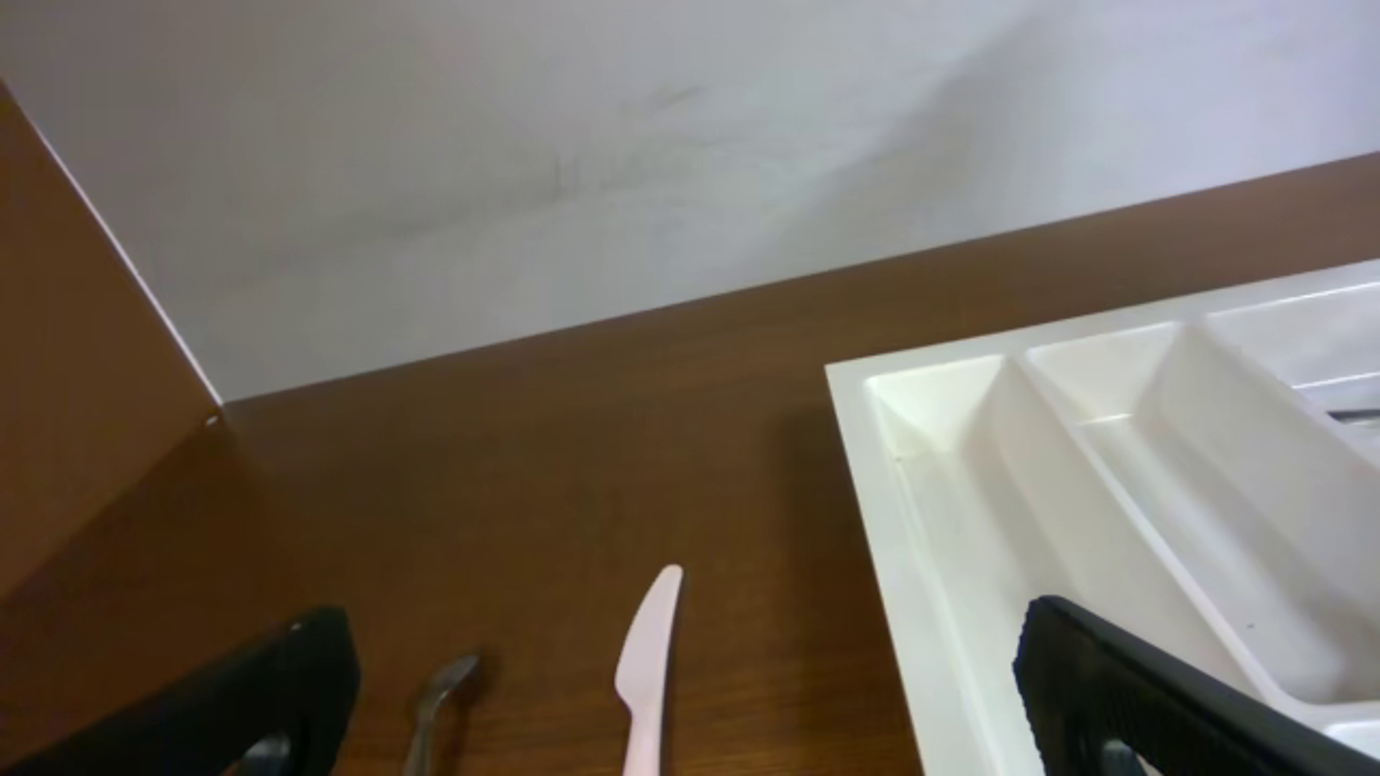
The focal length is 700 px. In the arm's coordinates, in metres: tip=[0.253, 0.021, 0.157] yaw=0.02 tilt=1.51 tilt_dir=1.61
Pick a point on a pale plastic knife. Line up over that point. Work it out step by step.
Pale plastic knife: pixel (639, 680)
Spot straight below the gripper: below the picture
Error right in the picture ≈ -0.063 m
Error up in the picture ≈ 0.125 m
Picture right, in the arm's axes = (cos(yaw), sin(yaw)) = (cos(0.02), sin(0.02)) = (1.000, 0.020)
Picture up, in the arm's axes = (-sin(yaw), cos(yaw)) = (-0.020, 1.000)
Move = error right × picture right + error up × picture up = -0.063 × (1.000, 0.020) + 0.125 × (-0.020, 1.000) = (-0.066, 0.124) m
Goal = tip + move = (0.253, 0.021) + (-0.066, 0.124) = (0.187, 0.145) m
Distance to move = √((-0.066)² + 0.124²) = 0.140 m
Lined up before the move (within 0.02 m)? 0.140 ≥ 0.02, so no
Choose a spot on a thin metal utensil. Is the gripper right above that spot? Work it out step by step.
Thin metal utensil: pixel (453, 671)
Spot straight below the gripper: below the picture
Error right in the picture ≈ -0.148 m
Error up in the picture ≈ 0.140 m
Picture right, in the arm's axes = (cos(yaw), sin(yaw)) = (cos(0.02), sin(0.02)) = (1.000, 0.020)
Picture up, in the arm's axes = (-sin(yaw), cos(yaw)) = (-0.020, 1.000)
Move = error right × picture right + error up × picture up = -0.148 × (1.000, 0.020) + 0.140 × (-0.020, 1.000) = (-0.151, 0.137) m
Goal = tip + move = (0.253, 0.021) + (-0.151, 0.137) = (0.102, 0.158) m
Distance to move = √((-0.151)² + 0.137²) = 0.204 m
Lined up (within 0.02 m)? 0.204 ≥ 0.02, so no
